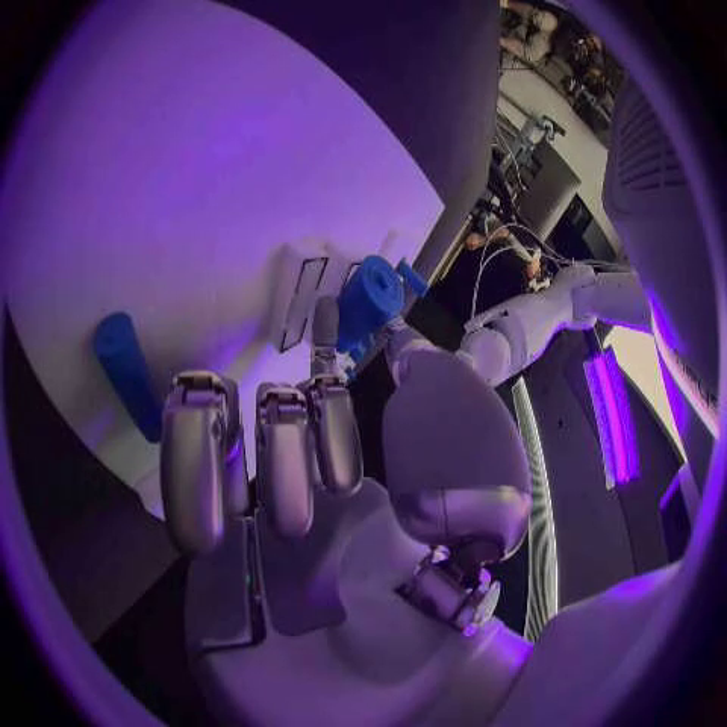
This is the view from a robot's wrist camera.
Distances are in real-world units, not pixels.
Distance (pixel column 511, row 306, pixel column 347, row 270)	35.9 cm
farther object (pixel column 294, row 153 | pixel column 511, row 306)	Pixel column 511, row 306
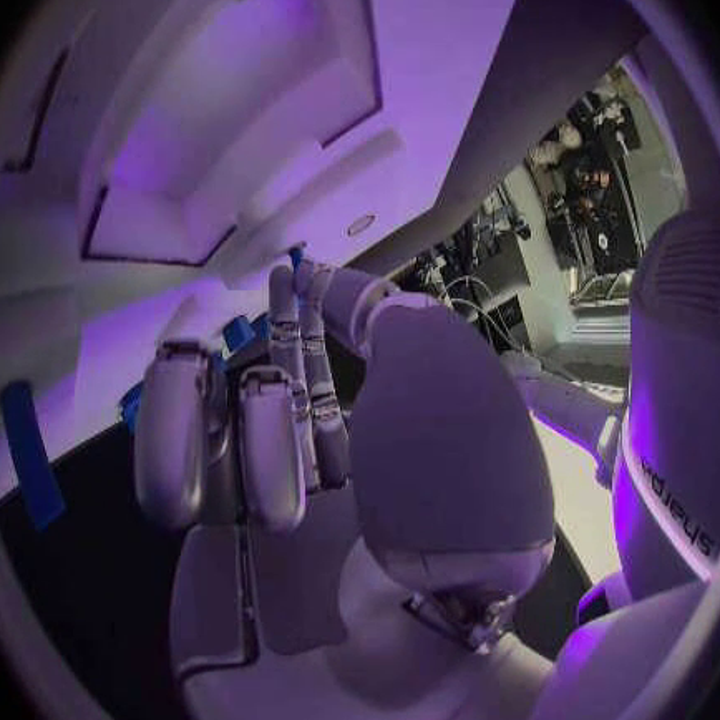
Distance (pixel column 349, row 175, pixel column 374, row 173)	2.0 cm
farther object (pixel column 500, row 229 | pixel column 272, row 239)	Pixel column 500, row 229
